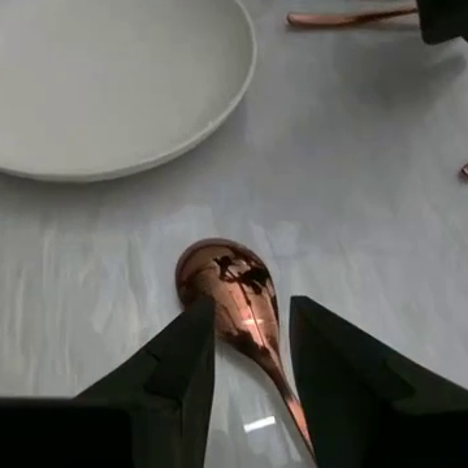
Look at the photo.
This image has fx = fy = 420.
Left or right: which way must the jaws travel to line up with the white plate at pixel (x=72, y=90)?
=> left
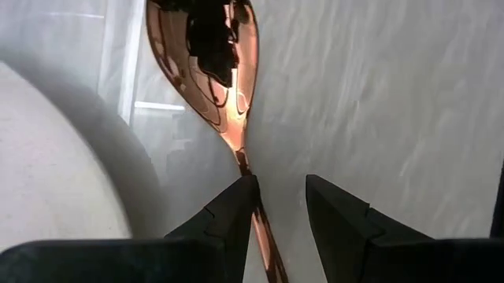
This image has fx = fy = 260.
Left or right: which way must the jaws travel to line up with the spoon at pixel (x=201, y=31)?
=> left
